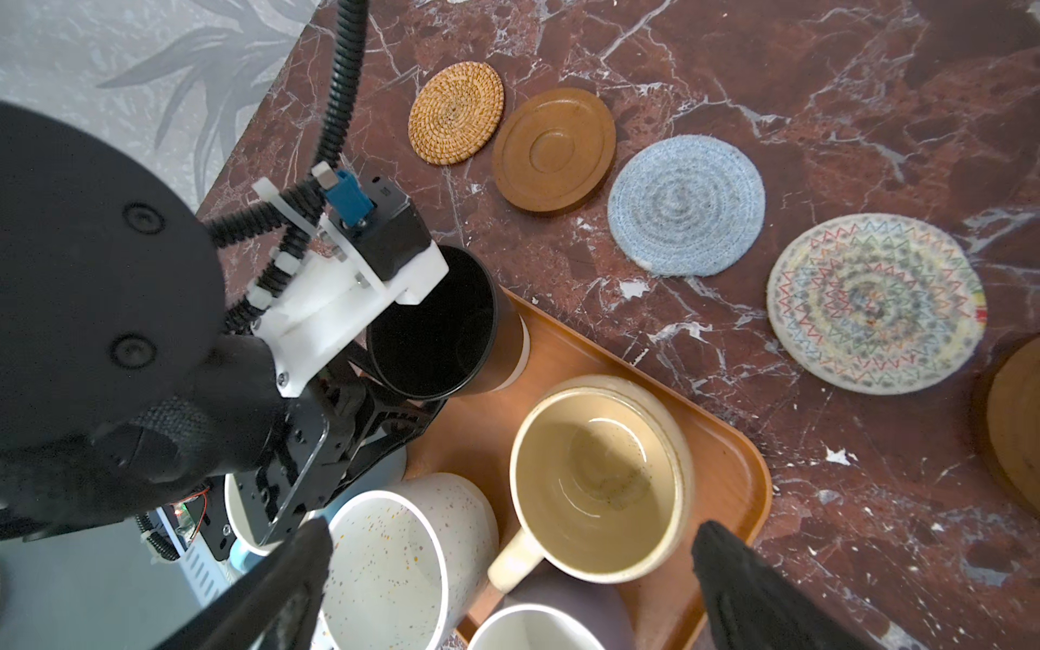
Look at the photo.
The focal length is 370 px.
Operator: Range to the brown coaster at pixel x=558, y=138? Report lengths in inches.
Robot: I'd say 12.6 inches.
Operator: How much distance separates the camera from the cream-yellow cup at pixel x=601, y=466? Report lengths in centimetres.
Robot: It's 26.1 centimetres away.
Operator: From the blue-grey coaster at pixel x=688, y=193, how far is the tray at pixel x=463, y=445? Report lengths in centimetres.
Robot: Close to 25.5 centimetres.
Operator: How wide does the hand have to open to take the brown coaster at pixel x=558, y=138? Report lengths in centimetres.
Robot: About 10.7 centimetres, judging by the image.
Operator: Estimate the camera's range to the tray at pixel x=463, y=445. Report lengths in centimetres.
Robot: Estimated at 30.3 centimetres.
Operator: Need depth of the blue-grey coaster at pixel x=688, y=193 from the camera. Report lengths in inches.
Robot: Depth: 10.8 inches.
